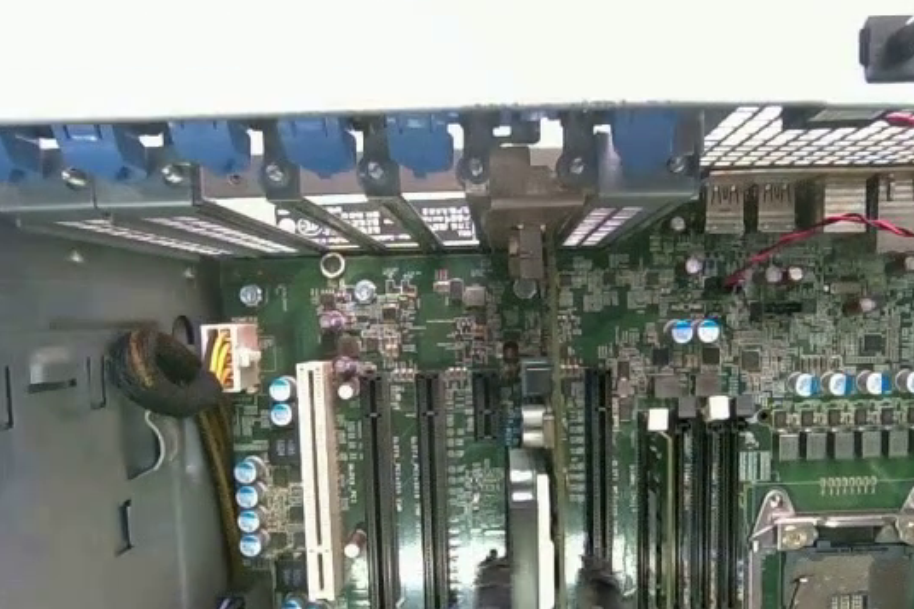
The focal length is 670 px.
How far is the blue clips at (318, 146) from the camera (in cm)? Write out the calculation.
Physical size ≈ 1.3 cm
Opposite edges: (283, 149), (353, 145)
Apparent size = √((353 - 283)² + (149 - 145)²) = 70 px
Distance = focal length · physical size / apparent size = 670 · 1.3 / 70 = 12.4 cm
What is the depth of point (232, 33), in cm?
9.3
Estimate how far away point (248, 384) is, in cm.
23.5
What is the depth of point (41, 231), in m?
0.155
